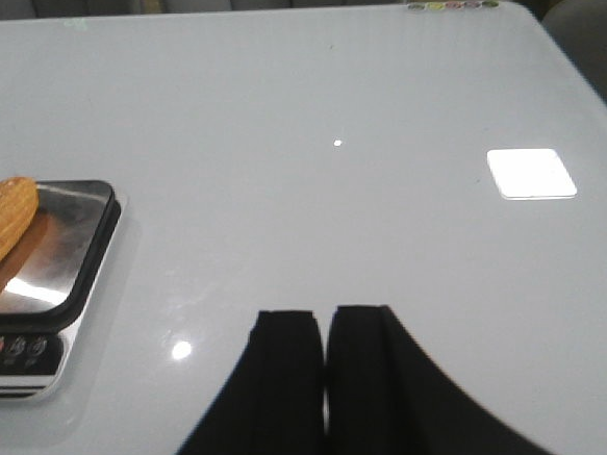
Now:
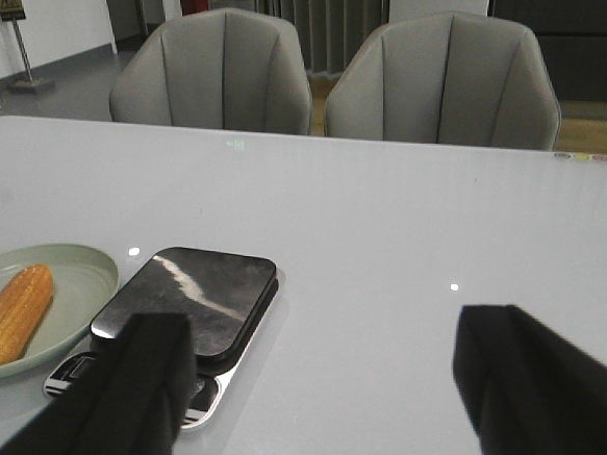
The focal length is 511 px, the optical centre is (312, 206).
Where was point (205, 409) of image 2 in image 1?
[53, 372]
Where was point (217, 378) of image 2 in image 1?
[61, 333]
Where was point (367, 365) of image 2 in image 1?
[235, 276]
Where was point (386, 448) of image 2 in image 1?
hidden
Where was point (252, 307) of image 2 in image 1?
[89, 243]
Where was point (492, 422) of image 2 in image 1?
on the gripper
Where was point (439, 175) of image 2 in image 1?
[294, 44]
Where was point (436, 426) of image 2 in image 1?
hidden
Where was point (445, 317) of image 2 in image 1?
[312, 205]
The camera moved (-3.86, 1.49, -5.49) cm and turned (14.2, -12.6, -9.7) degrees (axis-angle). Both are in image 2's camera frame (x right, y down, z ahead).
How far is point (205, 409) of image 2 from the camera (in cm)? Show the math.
Match in image 1: (53, 372)
Lens distortion: small
Without the rotation = (53, 372) rotated by (-14.2, 12.6, 9.7) degrees = (129, 464)
Shift in x = 129 - 205 = -76 px
Pixels from centre = 129 - 312 = -183 px
Depth = (focal length · move right - pixels from centre · move ahead) / shift = (511 · (-3.86) - (-183) · (-5.49)) / (-76) = (-1972.46 - 1004.67) / (-76) = -2977.13 / (-76) = 39.2 cm
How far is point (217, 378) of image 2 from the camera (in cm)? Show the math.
Match in image 1: (61, 333)
Lens distortion: small
Without the rotation = (61, 333) rotated by (-14.2, 12.6, 9.7) degrees = (146, 424)
Shift in x = 146 - 217 = -71 px
Pixels from centre = 146 - 312 = -166 px
Depth = (focal length · move right - pixels from centre · move ahead) / shift = (511 · (-3.86) - (-166) · (-5.49)) / (-71) = (-1972.46 - 911.34) / (-71) = -2883.8 / (-71) = 40.6 cm
